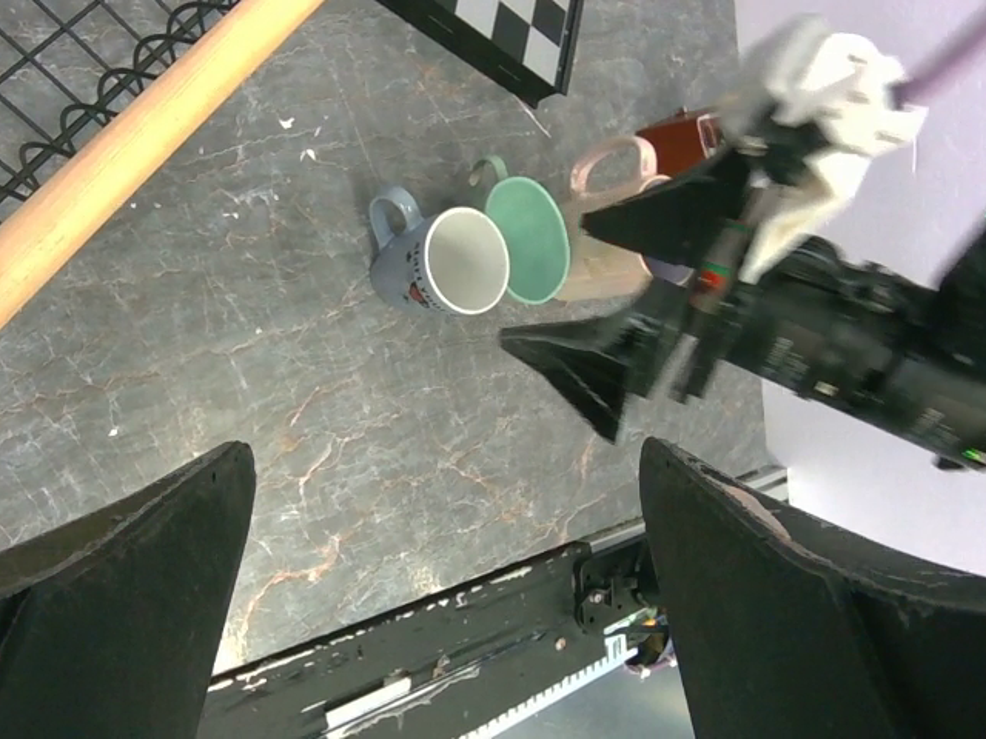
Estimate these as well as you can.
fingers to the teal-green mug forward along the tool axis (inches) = 14
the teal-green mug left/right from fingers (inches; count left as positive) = -2
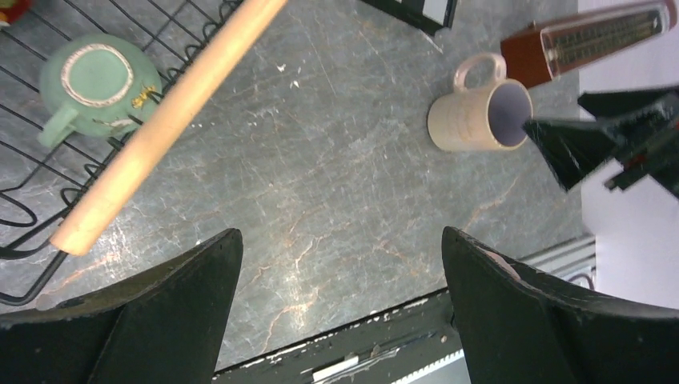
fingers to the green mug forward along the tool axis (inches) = 6
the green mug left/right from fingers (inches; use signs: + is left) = 7
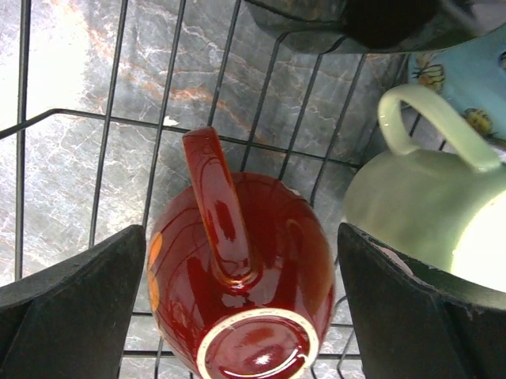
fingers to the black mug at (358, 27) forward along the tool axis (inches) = 1
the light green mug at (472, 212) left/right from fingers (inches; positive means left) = -4
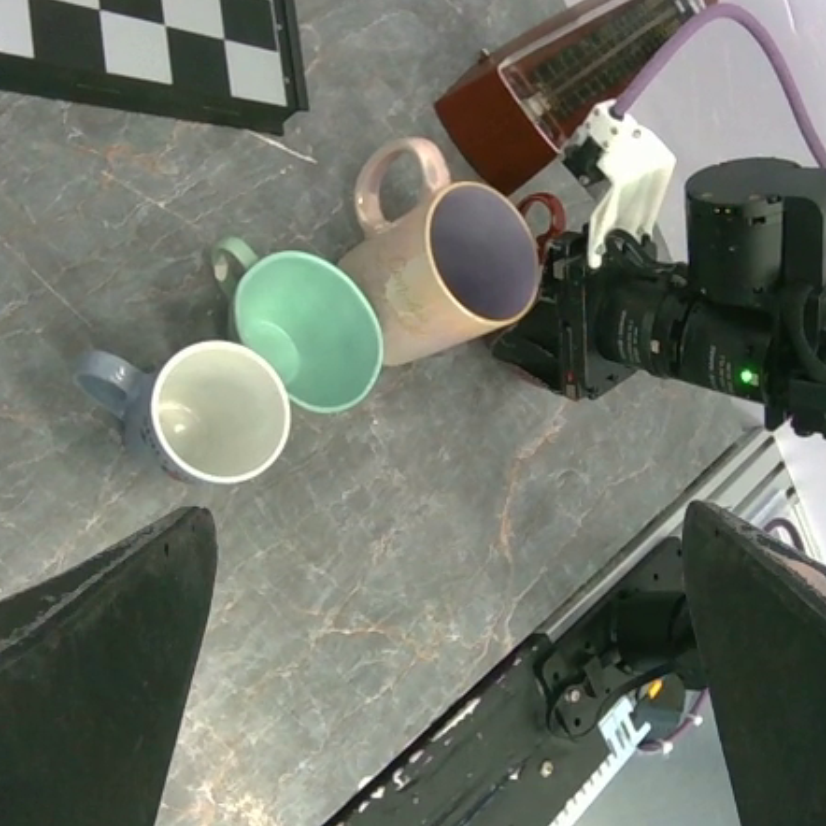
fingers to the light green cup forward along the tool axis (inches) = 11
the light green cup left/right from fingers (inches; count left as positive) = 4
